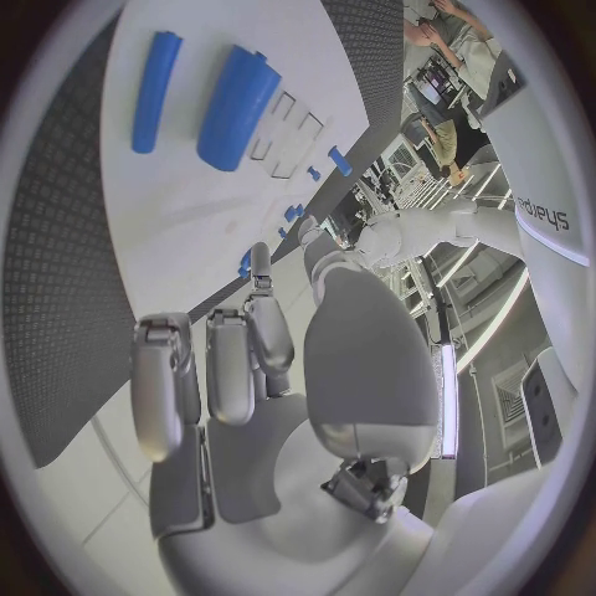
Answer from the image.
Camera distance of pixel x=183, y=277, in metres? Roughly 0.204 m from the viewpoint.
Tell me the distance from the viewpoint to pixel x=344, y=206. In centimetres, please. Around 163.3 cm.
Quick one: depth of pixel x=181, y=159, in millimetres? Approximately 87 mm.
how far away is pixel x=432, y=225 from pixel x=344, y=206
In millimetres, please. It comes to 1442 mm.
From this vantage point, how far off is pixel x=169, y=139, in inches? About 2.7 in.
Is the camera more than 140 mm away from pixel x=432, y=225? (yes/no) Yes.
